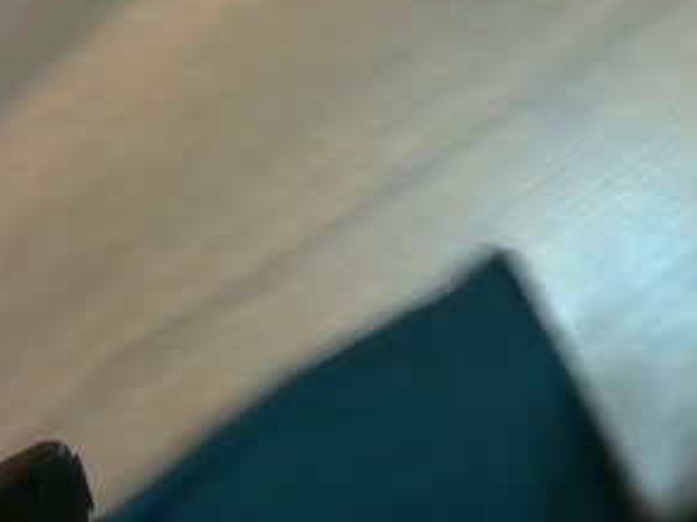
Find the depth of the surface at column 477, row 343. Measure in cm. Relative to the camera, the surface at column 477, row 343 sits at a depth of 29.7 cm.
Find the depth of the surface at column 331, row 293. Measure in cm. Relative to the camera, the surface at column 331, row 293 sits at a depth of 32.8 cm.
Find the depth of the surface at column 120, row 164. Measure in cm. Relative to the camera, the surface at column 120, row 164 sits at a depth of 38.6 cm.
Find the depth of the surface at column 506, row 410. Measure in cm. Relative to the camera, the surface at column 506, row 410 sits at a depth of 29.0 cm.
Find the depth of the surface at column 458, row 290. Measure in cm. Relative to the camera, the surface at column 458, row 290 sits at a depth of 30.2 cm.
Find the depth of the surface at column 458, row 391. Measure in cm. Relative to the camera, the surface at column 458, row 391 sits at a depth of 29.9 cm.
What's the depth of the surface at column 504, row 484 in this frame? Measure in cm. From where the picture was taken, the surface at column 504, row 484 is about 28.8 cm away.
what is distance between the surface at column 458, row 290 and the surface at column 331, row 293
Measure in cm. Measured point to point, the surface at column 458, row 290 and the surface at column 331, row 293 are 5.6 cm apart.
